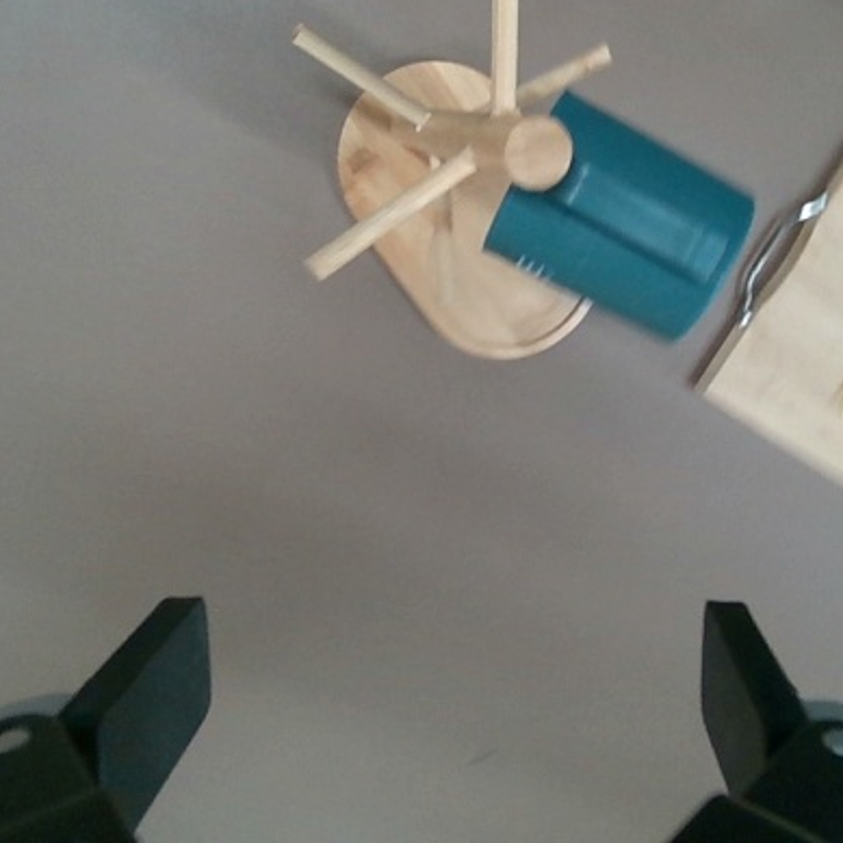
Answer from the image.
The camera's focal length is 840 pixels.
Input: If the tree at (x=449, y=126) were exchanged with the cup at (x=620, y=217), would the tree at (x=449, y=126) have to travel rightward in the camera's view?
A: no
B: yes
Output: B
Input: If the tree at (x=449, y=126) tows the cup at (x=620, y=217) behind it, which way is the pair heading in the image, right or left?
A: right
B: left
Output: B
